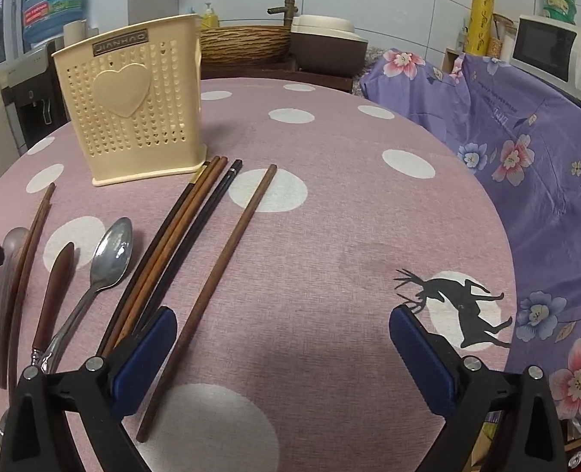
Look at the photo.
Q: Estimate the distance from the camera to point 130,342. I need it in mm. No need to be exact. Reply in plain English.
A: Its depth is about 73mm.
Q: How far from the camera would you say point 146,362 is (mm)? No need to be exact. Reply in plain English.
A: Around 74mm.
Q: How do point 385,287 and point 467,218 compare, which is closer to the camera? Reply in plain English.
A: That would be point 385,287.
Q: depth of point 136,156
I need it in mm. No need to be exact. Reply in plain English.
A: Roughly 223mm.
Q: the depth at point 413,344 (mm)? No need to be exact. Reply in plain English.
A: The depth is 87mm.
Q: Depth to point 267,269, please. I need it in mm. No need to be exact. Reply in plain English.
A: 174mm, roughly.
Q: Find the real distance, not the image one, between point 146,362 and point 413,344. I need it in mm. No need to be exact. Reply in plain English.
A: About 97mm apart.
